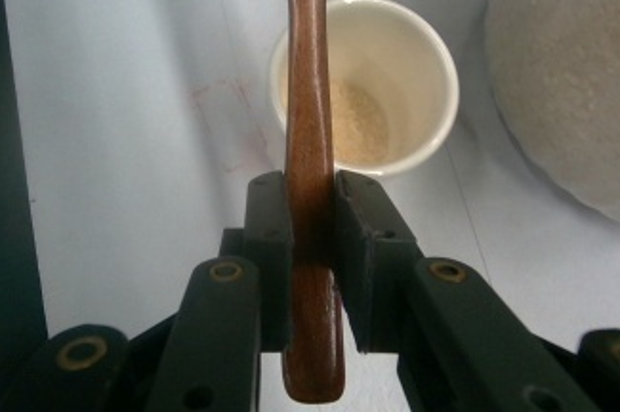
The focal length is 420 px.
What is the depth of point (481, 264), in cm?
19.5
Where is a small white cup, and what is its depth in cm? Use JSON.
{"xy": [382, 77], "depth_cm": 17.6}
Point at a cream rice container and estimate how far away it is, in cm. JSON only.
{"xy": [586, 88], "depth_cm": 13.8}
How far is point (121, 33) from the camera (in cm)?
20.7
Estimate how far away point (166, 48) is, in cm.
20.7
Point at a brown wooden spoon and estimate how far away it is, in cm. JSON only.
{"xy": [310, 134], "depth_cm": 9.4}
